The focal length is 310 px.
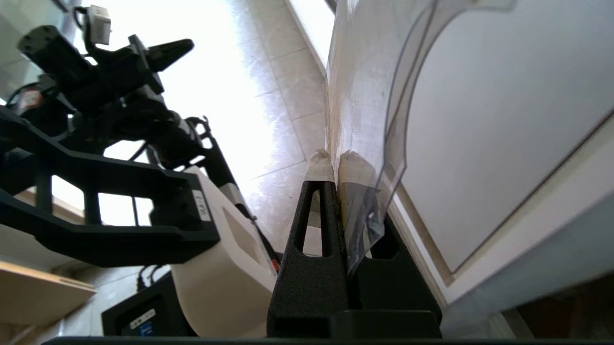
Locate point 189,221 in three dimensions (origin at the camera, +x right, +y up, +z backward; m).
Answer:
(-0.116, -0.046, -0.301)

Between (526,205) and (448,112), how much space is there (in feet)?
0.886

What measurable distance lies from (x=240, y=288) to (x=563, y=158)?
492mm

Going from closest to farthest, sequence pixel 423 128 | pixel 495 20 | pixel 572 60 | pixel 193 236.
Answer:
pixel 193 236 → pixel 572 60 → pixel 495 20 → pixel 423 128

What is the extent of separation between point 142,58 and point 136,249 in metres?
0.344

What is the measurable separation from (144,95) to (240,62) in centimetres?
188.5

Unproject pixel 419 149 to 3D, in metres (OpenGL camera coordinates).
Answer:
(0.344, 0.079, -0.983)

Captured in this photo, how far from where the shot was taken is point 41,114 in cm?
44.9

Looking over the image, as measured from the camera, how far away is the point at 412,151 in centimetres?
104.6

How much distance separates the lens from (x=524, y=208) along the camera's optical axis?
592 millimetres

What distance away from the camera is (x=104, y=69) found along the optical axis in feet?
1.495

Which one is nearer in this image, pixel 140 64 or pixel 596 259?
pixel 596 259

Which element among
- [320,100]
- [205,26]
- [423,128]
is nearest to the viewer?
[423,128]

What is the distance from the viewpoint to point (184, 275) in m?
0.296

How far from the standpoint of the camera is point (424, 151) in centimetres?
95.5

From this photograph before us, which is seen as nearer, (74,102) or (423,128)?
(74,102)

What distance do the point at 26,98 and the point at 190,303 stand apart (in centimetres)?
40.1

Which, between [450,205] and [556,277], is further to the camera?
[450,205]

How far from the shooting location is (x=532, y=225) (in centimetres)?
52.8

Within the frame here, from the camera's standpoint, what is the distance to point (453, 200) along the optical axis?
88.1 cm

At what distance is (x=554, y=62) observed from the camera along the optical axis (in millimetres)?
419

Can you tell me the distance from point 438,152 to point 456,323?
467 millimetres

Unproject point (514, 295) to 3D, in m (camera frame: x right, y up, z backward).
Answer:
(0.198, -0.117, -0.300)
